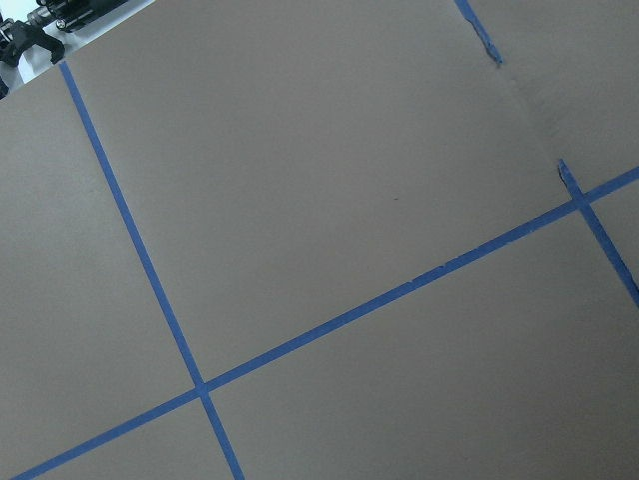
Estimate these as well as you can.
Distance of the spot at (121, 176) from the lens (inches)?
19.8 in.
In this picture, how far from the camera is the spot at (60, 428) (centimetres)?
49.5 cm.
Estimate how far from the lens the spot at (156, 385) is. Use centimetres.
47.8 cm.
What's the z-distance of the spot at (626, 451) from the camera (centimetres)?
39.5 cm.
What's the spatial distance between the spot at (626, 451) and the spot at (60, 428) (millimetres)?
550 mm.
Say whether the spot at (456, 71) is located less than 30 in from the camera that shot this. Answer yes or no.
Yes.
